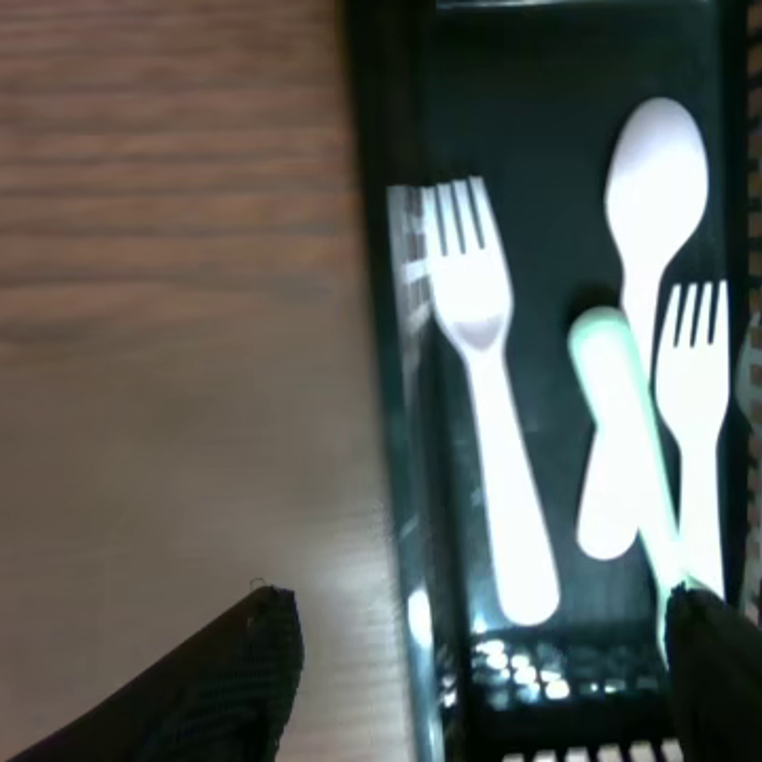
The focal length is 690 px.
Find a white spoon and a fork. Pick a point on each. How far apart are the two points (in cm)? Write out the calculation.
White spoon: at (661, 166), depth ~ 23.0 cm
Fork: at (466, 267), depth ~ 23.4 cm
Gap across the image ~ 7.3 cm
Depth gap = 23.4 - 23.0 = 0.4 cm
Distance = sqrt(gap across the image**2 + depth gap**2) = sqrt(7.3**2 + 0.4**2) = 7.3 cm
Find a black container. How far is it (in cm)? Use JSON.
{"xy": [500, 87], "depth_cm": 22.8}
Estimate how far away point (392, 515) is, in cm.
25.4
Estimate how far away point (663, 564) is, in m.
0.260
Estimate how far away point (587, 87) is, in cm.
22.9
